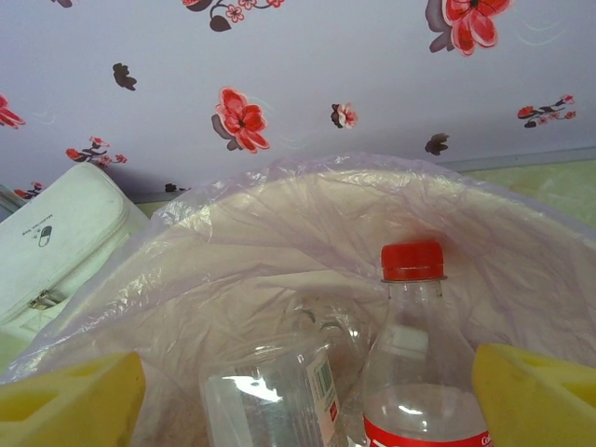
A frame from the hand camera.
Compute the depth of the red-capped bottle at (415, 372) in camera coordinates. In cm, please. A rough figure will do. Spell it out.

seventeen centimetres

Checking: how far is the point at (204, 24) from my camera right now in cm? A rough figure will do. Spell it out.

forty-four centimetres

Which of the bin at (279, 214) or the point at (0, 266) is the shorter distance from the camera?

the bin at (279, 214)

distance camera the point at (169, 332)
In cm, please. A rough figure will do. Spell it out.

nineteen centimetres

The bin at (279, 214) from the red-capped bottle at (415, 372), distance in cm? A rough figure will do. Spell it out.

ten centimetres

Find the distance between the point at (14, 183) and the camera. In cm, please. A rough figure will do. Spell it out.

seventy-six centimetres

Range to the point at (125, 386) in cm? A rough figure will do. Spell it out.

eight centimetres

Which lies at a shorter distance from the camera: the point at (357, 135) or the point at (102, 396)?

the point at (102, 396)

